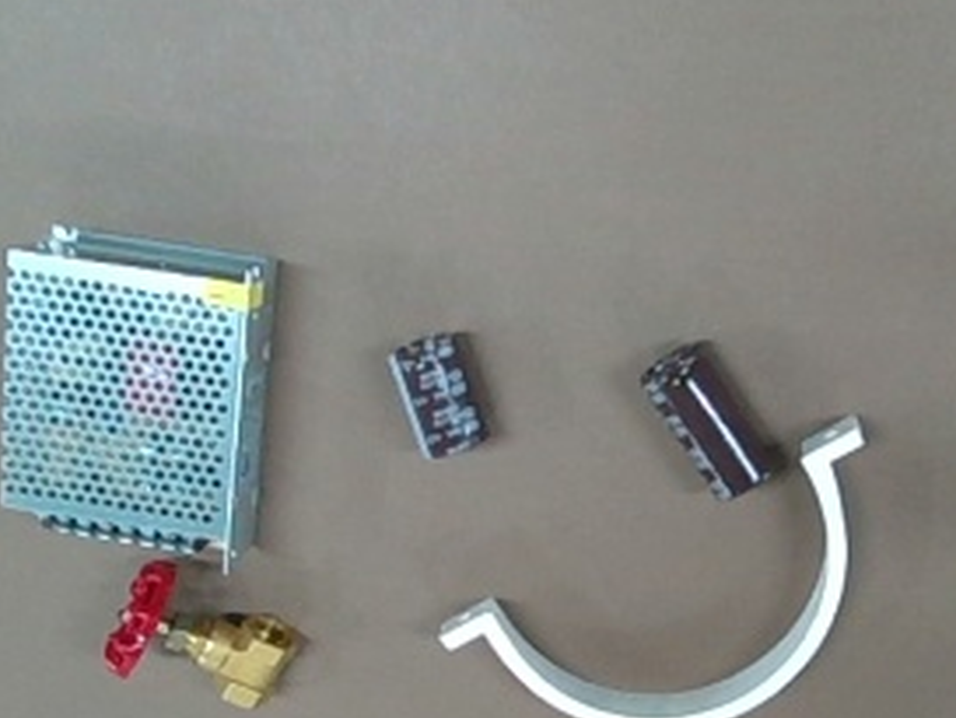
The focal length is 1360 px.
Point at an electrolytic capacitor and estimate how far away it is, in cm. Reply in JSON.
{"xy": [709, 422], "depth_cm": 55.0}
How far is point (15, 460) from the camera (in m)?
0.57
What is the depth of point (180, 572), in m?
0.61
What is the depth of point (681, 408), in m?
0.55
